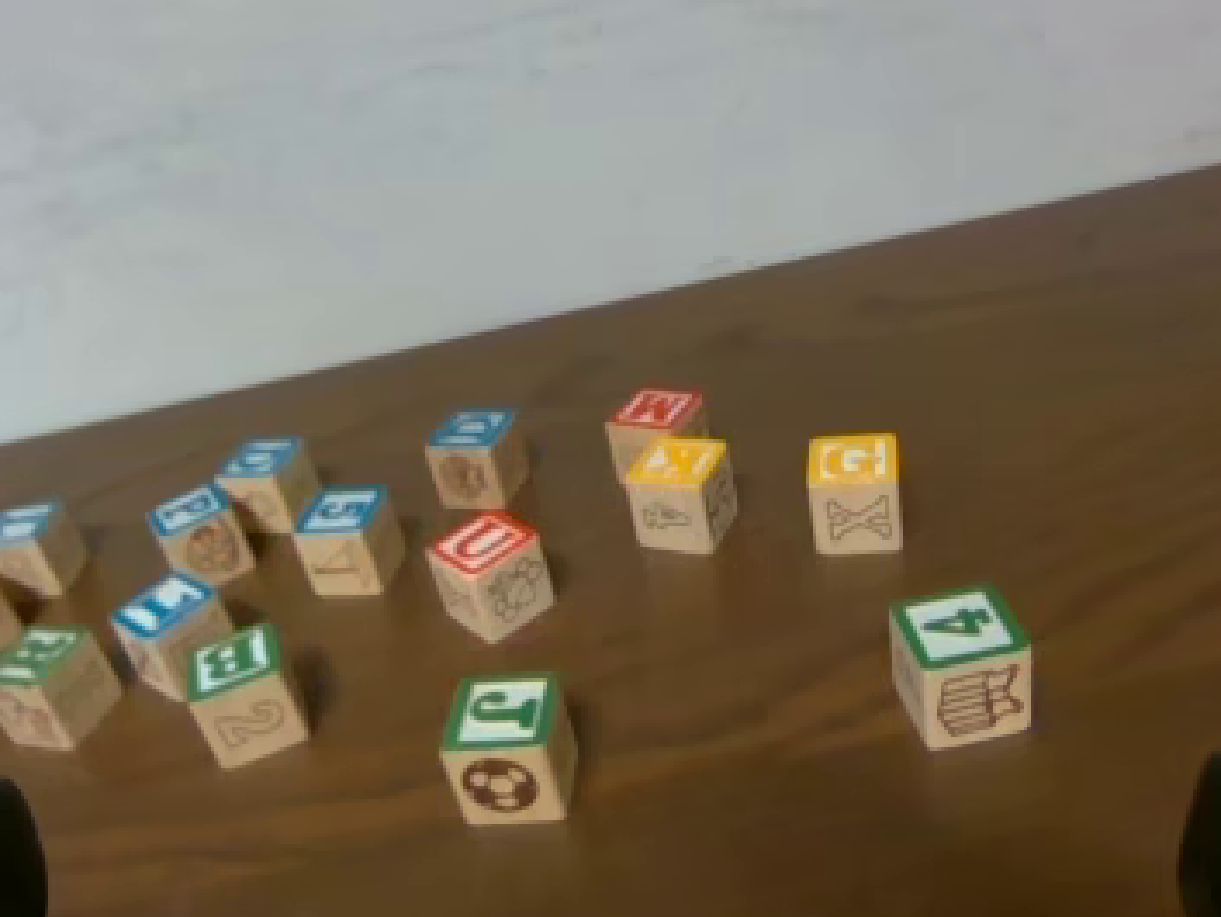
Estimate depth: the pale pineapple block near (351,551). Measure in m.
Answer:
I'd say 0.422 m.
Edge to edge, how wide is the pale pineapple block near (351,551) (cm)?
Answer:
Maybe 4.0 cm.
